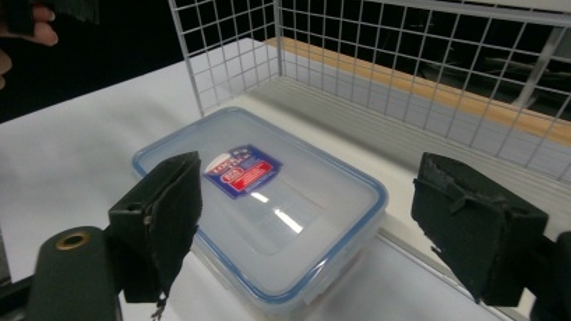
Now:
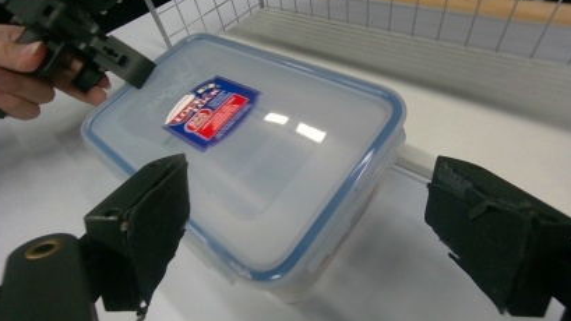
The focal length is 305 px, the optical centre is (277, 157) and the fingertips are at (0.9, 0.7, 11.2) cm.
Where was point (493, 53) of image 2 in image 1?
[467, 148]
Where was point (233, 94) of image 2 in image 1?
[262, 161]
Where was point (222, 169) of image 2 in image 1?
[248, 215]
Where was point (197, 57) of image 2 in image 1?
[234, 126]
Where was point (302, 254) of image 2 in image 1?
[301, 288]
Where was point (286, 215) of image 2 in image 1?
[292, 259]
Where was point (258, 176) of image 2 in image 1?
[276, 226]
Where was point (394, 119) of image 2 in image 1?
[379, 203]
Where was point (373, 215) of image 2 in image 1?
[356, 273]
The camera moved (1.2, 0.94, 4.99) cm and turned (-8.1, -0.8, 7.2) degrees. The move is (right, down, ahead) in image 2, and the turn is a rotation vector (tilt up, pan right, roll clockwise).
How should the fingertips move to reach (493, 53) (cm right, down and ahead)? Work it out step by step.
Match in image 1: (467, 148)
Lens distortion: small
Corrected for the turn = (467, 148) rotated by (8.1, 0.8, -7.2) degrees = (471, 79)
Disparity in y = 79 - 53 = 26 px
Pixels from centre = 79 - 157 = -78 px
Depth = (focal length * move down - pixels from centre * move ahead) / disparity = (305 * 0.94 - (-78) * 4.99) / 26 = (286.7 - (-389.22)) / 26 = 675.92 / 26 = 26.0 cm
Right of the camera ~ 18.7 cm
Down from the camera ~ -9.0 cm
From the fingertips = (right, down, depth) - fingertips = (18.7, -9.0, 26.0) - (0.9, 0.7, 11.2) = (17.8, -9.7, 14.8) cm
Between the fingers? no
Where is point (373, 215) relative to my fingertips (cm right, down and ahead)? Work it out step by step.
Match in image 1: (356, 273)
Lens distortion: small
Corrected for the turn = (356, 273) rotated by (8.1, 0.8, -7.2) degrees = (368, 216)
Disparity in x = 368 - 373 = -5 px, too small to triangulate
Depth by eye ~ 20.2 cm
Right of the camera = (x - centre x) * depth / focal length = (373 - 277) * 20.2 / 305 = 6.4 cm
Down from the camera = (y - centre y) * depth / focal length = (215 - 157) * 20.2 / 305 = 3.8 cm
From the fingertips = (right, down, depth) - fingertips = (6.4, 3.8, 20.2) - (0.9, 0.7, 11.2) = (5.5, 3.1, 9.0) cm
Between the fingers? no
